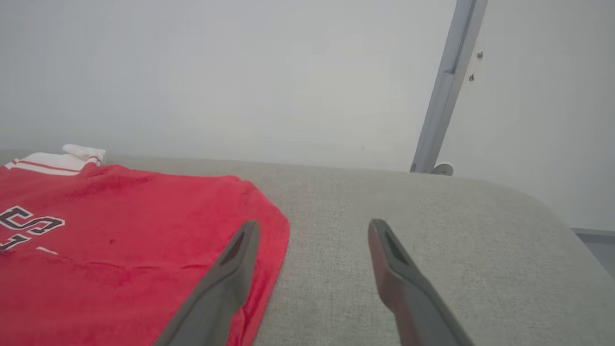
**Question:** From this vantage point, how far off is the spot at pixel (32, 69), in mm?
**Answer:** about 503 mm

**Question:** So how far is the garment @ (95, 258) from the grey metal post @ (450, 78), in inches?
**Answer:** about 23.9 in

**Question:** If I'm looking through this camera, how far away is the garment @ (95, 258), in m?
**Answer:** about 0.230 m

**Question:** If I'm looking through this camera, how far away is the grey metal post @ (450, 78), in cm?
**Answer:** about 52.1 cm

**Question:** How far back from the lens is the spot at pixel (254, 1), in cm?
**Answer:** about 43.7 cm

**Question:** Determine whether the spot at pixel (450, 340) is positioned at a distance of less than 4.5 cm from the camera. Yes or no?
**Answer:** no

